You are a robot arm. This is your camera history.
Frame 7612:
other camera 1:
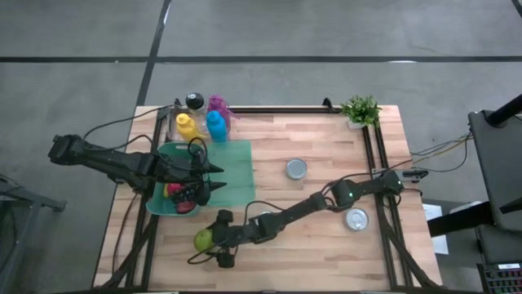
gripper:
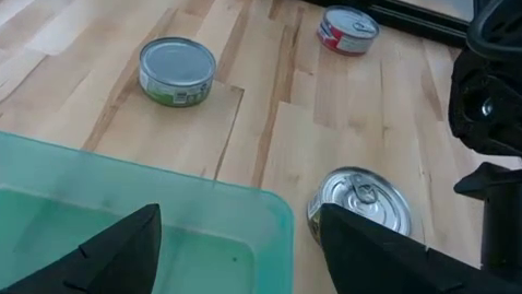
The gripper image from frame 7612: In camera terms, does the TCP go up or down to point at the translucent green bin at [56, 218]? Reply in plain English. Shift down, then it points at the translucent green bin at [56, 218].
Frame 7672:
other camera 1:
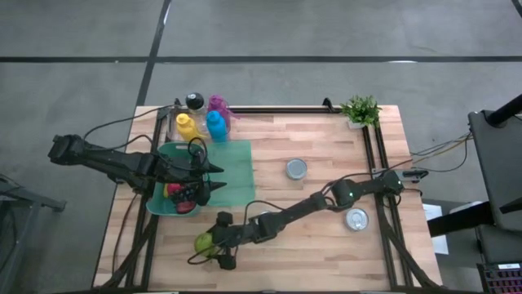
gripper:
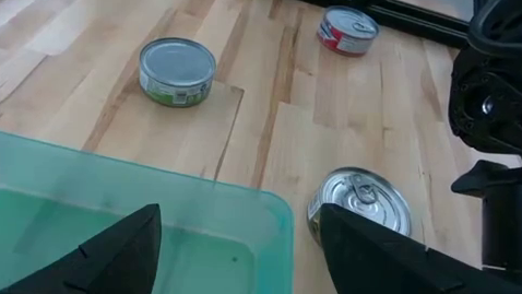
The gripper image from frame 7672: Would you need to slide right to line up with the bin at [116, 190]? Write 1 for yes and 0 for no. 0
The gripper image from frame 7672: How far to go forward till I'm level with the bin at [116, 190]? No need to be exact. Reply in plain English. The bin at [116, 190]: 16 centimetres.
